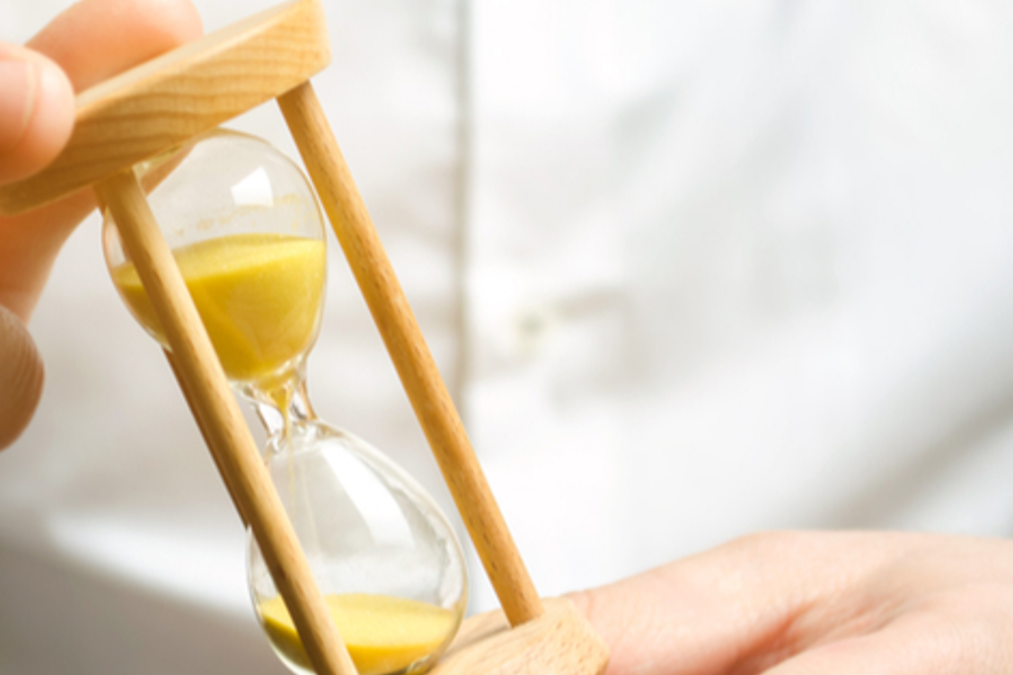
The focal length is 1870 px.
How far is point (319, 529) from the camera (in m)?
0.26
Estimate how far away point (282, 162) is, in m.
0.25
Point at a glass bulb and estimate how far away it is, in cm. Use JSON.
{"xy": [306, 454], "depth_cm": 26.0}
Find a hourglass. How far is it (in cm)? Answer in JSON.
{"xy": [310, 474], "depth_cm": 26.0}
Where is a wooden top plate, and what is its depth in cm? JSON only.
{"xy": [179, 97], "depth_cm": 22.8}
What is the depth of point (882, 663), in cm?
24.0
